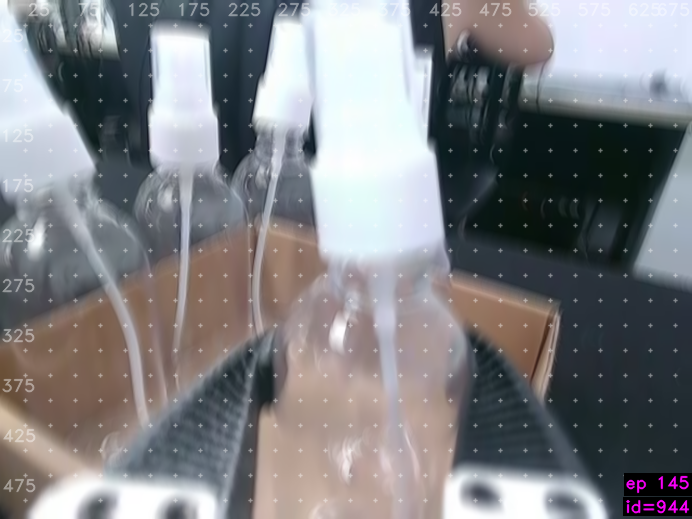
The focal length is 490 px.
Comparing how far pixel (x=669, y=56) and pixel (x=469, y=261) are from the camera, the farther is pixel (x=669, y=56).
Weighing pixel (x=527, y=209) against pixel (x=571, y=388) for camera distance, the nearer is pixel (x=571, y=388).
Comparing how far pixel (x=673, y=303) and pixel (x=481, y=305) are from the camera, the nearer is pixel (x=481, y=305).
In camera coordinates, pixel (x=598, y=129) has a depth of 146.0cm.
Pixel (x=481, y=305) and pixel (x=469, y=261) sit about 9.3cm from each other.
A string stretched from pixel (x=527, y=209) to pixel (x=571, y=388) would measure 155.4cm.
